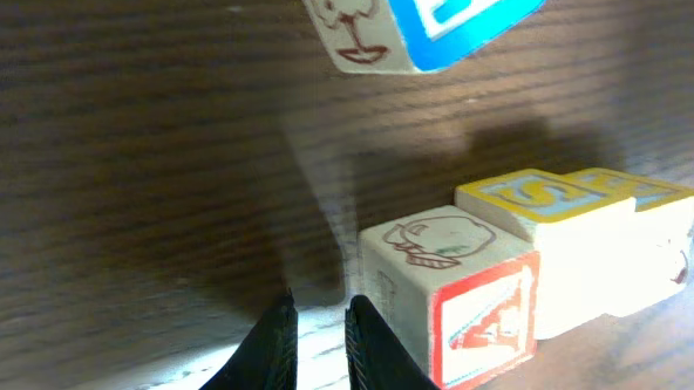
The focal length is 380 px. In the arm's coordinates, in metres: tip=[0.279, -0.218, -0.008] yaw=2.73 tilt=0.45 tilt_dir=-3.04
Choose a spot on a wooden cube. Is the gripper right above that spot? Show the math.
Wooden cube: pixel (653, 262)
Going straight down, the gripper lands at: (311, 305)
Error right in the image ≈ 0.090 m
Error up in the image ≈ 0.009 m
Image right, in the arm's axes = (cos(yaw), sin(yaw)) = (cos(2.73), sin(2.73)) = (-0.916, 0.400)
Image up, in the arm's axes = (-sin(yaw), cos(yaw)) = (-0.400, -0.916)
Move = error right * image right + error up * image up = 0.090 * (-0.916, 0.400) + 0.009 * (-0.400, -0.916) = (-0.086, 0.028) m
New position = tip + move = (0.279, -0.218) + (-0.086, 0.028) = (0.193, -0.190) m
Length of the move = sqrt((-0.086)^2 + 0.028^2) = 0.090 m
Lined up (within 0.02 m)? 0.090 >= 0.02, so no
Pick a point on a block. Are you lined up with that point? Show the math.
Block: pixel (567, 214)
Going straight down, the gripper lands at: (311, 305)
Error right in the image ≈ 0.054 m
Error up in the image ≈ 0.027 m
Image right, in the arm's axes = (cos(yaw), sin(yaw)) = (cos(2.73), sin(2.73)) = (-0.916, 0.400)
Image up, in the arm's axes = (-sin(yaw), cos(yaw)) = (-0.400, -0.916)
Move = error right * image right + error up * image up = 0.054 * (-0.916, 0.400) + 0.027 * (-0.400, -0.916) = (-0.060, -0.003) m
New position = tip + move = (0.279, -0.218) + (-0.060, -0.003) = (0.219, -0.221) m
Length of the move = sqrt((-0.060)^2 + (-0.003)^2) = 0.060 m
Lined up (within 0.02 m)? 0.060 >= 0.02, so no
